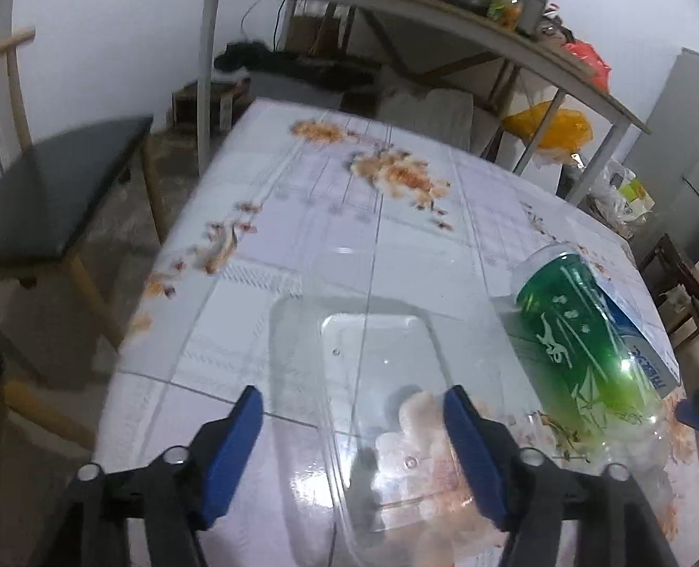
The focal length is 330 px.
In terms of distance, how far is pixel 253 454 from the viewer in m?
0.13

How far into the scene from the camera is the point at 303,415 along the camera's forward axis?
0.15 metres

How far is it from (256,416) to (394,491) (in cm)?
8.6

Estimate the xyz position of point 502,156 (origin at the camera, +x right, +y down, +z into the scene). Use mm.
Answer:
(745, -639, 1379)

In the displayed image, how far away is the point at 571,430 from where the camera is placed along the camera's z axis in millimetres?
180

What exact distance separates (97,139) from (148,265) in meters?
0.42

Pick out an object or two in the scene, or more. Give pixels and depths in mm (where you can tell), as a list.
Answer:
- clear plastic tray [376,369]
- floral-patterned counter [295,211]: 263 mm

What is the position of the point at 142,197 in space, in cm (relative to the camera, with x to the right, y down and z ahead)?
(-71.4, -31.4, 92.9)

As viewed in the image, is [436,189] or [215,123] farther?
[215,123]

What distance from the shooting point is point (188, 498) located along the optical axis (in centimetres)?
5.8

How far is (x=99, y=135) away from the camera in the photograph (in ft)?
1.38

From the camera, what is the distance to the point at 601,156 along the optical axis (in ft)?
1.92

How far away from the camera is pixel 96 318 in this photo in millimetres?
350

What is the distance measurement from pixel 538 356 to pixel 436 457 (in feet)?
0.42

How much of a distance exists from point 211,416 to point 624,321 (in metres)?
0.34

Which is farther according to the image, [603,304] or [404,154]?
[404,154]

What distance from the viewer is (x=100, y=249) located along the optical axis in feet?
2.47

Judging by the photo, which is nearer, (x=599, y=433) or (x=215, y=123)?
(x=599, y=433)
